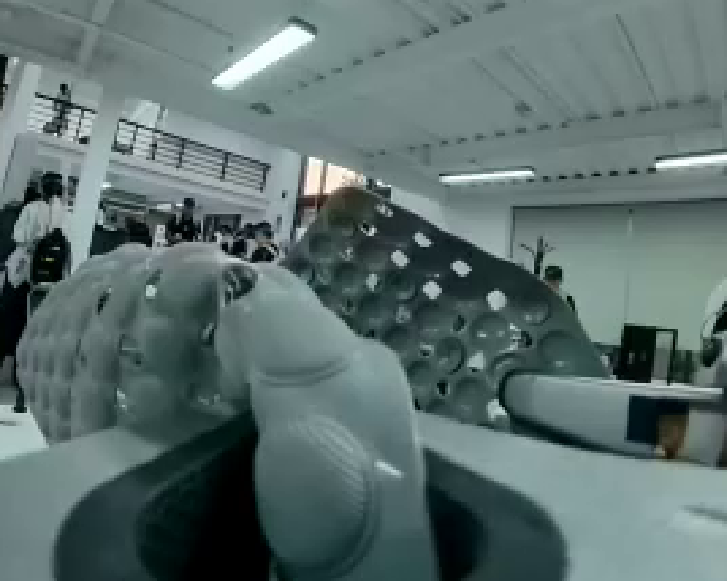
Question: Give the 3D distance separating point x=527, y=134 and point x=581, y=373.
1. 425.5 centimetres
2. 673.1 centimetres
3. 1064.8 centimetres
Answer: 1.

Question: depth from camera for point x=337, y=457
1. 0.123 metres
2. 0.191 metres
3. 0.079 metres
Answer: 3.

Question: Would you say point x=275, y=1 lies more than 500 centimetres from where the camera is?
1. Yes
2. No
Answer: 2.

